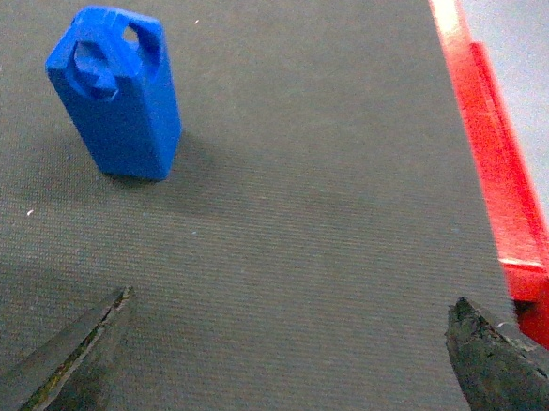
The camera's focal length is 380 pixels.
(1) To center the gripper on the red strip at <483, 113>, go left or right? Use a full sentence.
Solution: For alignment with the red strip at <483, 113>, the direction of travel is right.
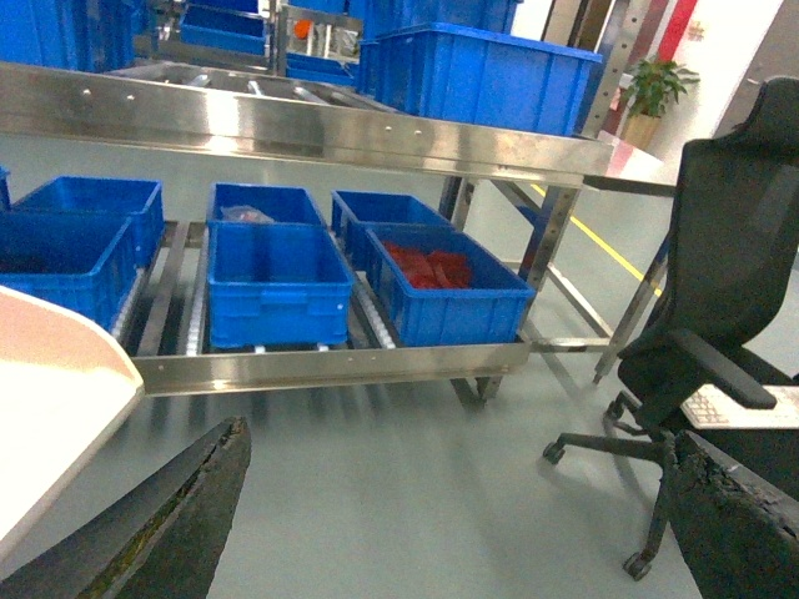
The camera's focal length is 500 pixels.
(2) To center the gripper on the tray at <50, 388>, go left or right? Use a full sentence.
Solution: For alignment with the tray at <50, 388>, the direction of travel is left.
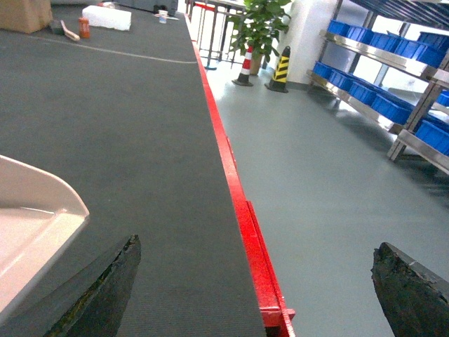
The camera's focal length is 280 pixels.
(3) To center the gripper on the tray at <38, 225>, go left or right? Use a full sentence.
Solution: For alignment with the tray at <38, 225>, the direction of travel is left.
